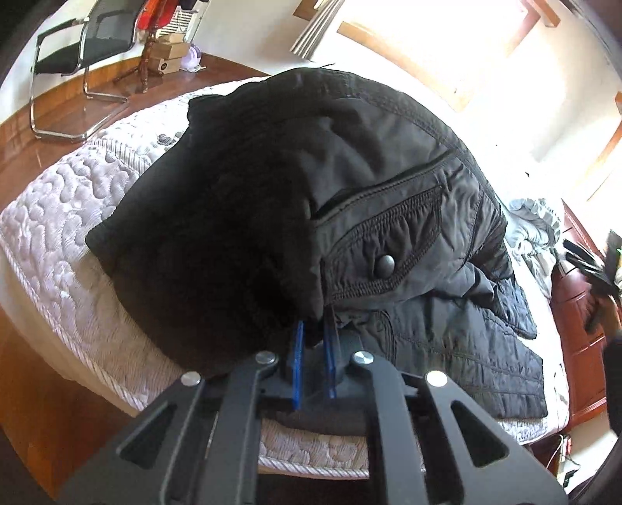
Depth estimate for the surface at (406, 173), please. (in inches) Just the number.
4.2
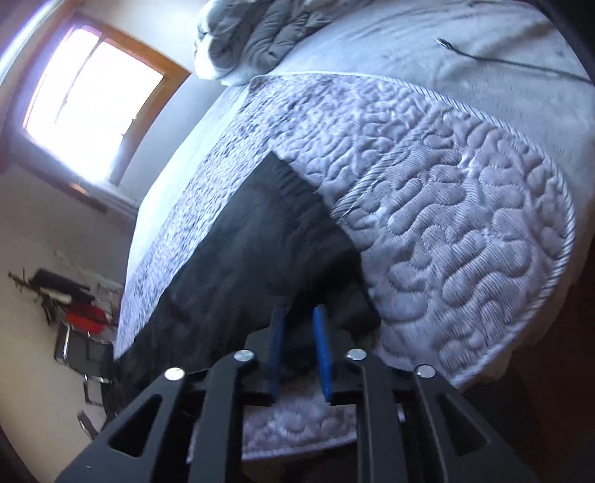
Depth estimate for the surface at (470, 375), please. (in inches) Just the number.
3.4
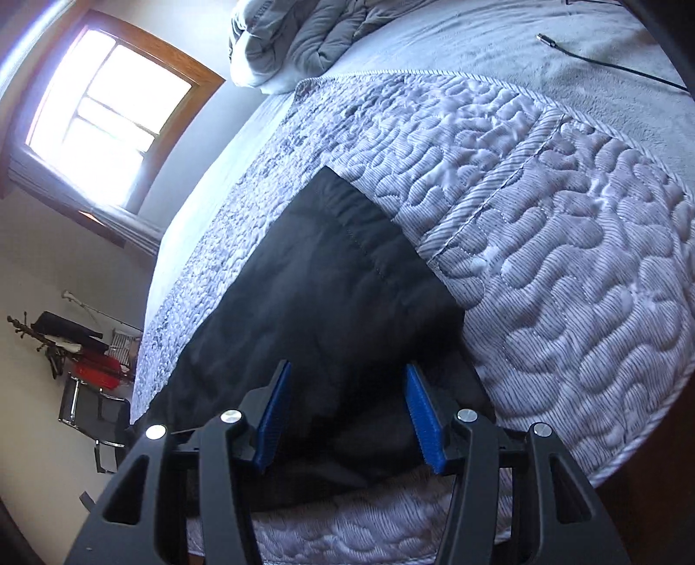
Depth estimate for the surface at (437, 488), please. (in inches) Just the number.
3.8
